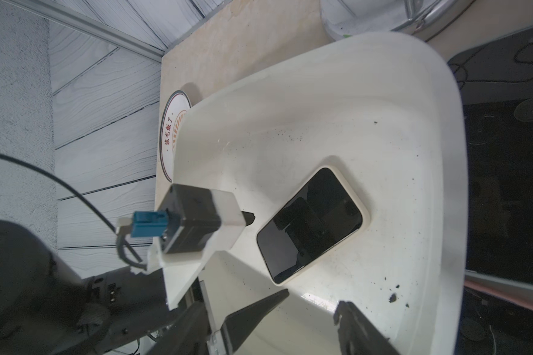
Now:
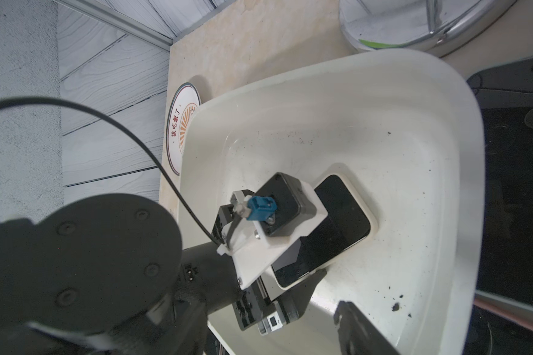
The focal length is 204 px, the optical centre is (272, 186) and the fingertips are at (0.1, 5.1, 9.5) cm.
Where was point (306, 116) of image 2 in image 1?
[294, 112]
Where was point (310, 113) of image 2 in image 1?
[298, 108]
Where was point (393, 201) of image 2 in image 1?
[384, 190]
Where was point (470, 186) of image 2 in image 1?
[453, 165]
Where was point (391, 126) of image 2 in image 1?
[377, 116]
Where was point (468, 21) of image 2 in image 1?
[443, 7]
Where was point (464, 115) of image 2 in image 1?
[442, 91]
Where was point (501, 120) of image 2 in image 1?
[490, 112]
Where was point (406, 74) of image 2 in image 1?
[384, 56]
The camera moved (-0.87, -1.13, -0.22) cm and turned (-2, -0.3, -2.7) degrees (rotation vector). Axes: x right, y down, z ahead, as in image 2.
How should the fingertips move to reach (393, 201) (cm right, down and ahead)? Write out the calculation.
In image 1: (384, 190)
Lens distortion: small
With the camera's turn undone = (384, 190) rotated by (2, 0.3, 2.7) degrees = (385, 188)
Parallax in y = 188 - 201 = -13 px
Pixels from centre = 188 - 186 = 2 px
Depth = (focal length * move down - pixels from centre * move ahead) / parallax = (204 * (-1.13) - 2 * (-0.22)) / (-13) = (-230.52 - (-0.44)) / (-13) = -230.08 / (-13) = 17.7 cm
Right of the camera = (x - centre x) * depth / focal length = (393 - 272) * 17.7 / 204 = 10.5 cm
Down from the camera = (y - centre y) * depth / focal length = (201 - 186) * 17.7 / 204 = 1.3 cm
Offset = (right, down, depth) - fingertips = (10.5, 1.3, 17.7) - (0.1, 5.1, 9.5) = (10.4, -3.8, 8.2) cm
Is that point where the fingertips would close? no
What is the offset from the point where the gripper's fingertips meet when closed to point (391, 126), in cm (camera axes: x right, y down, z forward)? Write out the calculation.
In image 1: (377, 116)
Lens distortion: small
With the camera's turn undone = (377, 116) rotated by (2, 0.3, 2.7) degrees = (383, 113)
Parallax in y = 113 - 126 = -13 px
Pixels from centre = 113 - 186 = -73 px
Depth = (focal length * move down - pixels from centre * move ahead) / parallax = (204 * (-1.13) - (-73) * (-0.22)) / (-13) = (-230.52 - 16.06) / (-13) = -246.58 / (-13) = 19.0 cm
Right of the camera: about 11.1 cm
Down from the camera: about -5.2 cm
Offset = (right, down, depth) - fingertips = (11.1, -5.2, 19.0) - (0.1, 5.1, 9.5) = (11.0, -10.3, 9.5) cm
Is that point where the fingertips would close? no
